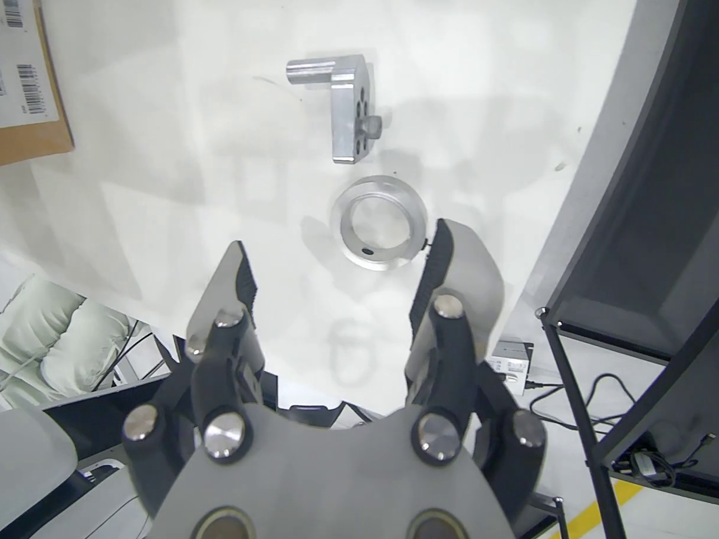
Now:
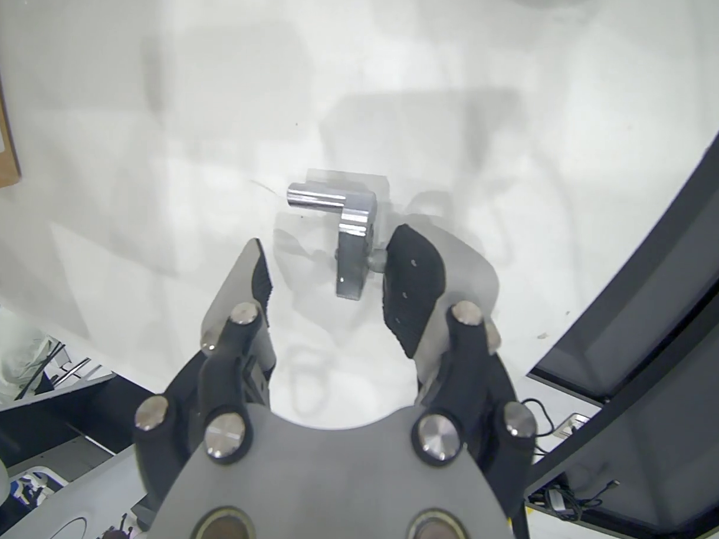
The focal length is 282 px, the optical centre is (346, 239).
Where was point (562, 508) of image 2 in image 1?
[652, 472]
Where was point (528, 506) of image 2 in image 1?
[612, 477]
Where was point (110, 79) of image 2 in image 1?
[137, 25]
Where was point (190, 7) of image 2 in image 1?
out of view
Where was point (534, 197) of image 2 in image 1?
[511, 6]
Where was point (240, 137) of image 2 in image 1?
[241, 38]
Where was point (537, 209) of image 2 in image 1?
[517, 17]
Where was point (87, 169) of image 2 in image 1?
[126, 117]
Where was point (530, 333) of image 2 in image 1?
[549, 169]
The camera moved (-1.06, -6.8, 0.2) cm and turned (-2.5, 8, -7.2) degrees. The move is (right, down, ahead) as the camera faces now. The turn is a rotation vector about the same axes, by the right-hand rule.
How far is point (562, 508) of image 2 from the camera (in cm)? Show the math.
Same point in image 1: (652, 472)
Lens distortion: too large to triangulate
Depth by eye: about 39.0 cm
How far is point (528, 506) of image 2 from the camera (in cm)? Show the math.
Same point in image 1: (612, 477)
Lens distortion: too large to triangulate
Depth by eye: about 42.7 cm
